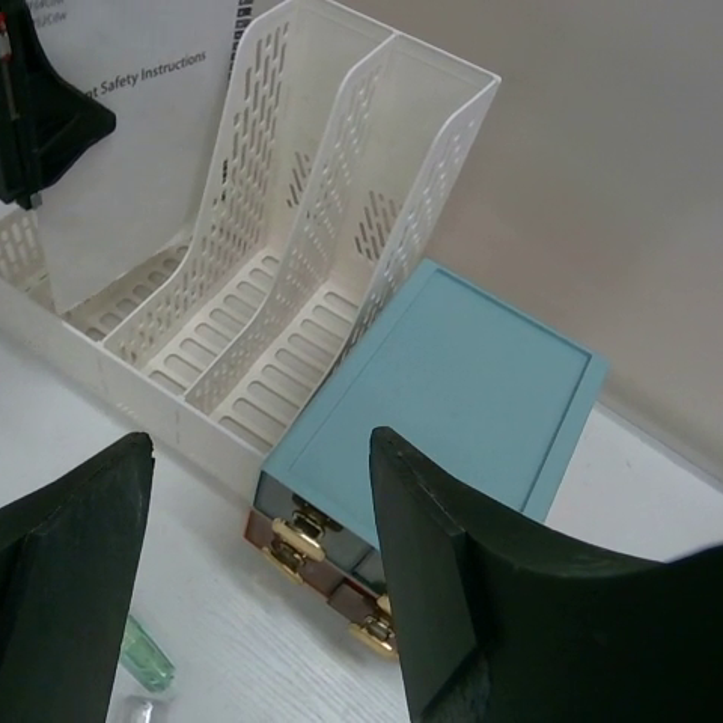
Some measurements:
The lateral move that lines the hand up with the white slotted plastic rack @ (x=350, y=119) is 2.2 in to the right.
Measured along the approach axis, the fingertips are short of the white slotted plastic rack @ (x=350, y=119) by 12.9 in.
